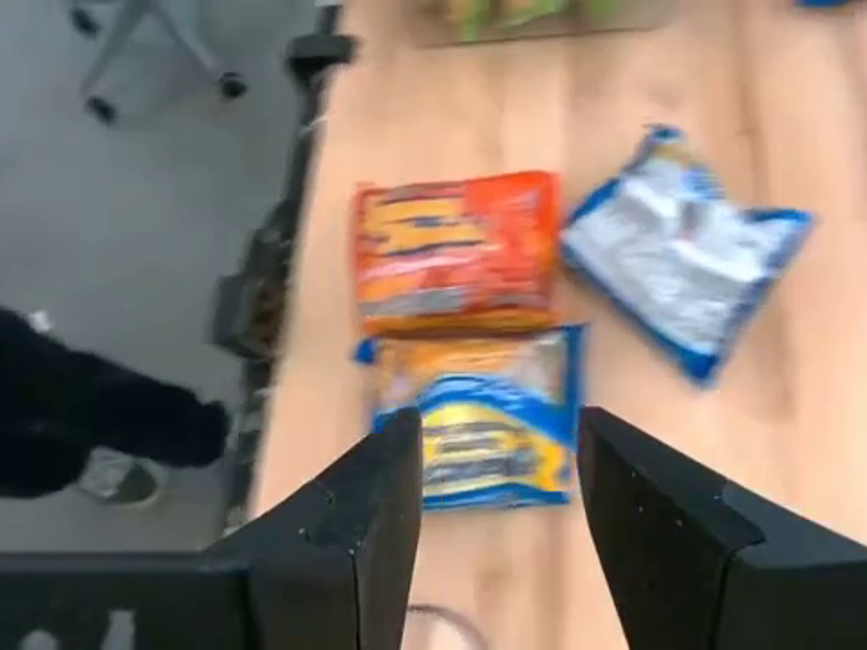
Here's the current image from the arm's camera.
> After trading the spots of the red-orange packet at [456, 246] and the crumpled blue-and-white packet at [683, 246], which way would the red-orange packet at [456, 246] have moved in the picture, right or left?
right
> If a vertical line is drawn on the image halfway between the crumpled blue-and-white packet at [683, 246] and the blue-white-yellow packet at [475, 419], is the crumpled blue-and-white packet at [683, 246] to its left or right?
right
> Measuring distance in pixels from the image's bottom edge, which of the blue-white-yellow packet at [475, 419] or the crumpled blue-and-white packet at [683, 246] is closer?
the blue-white-yellow packet
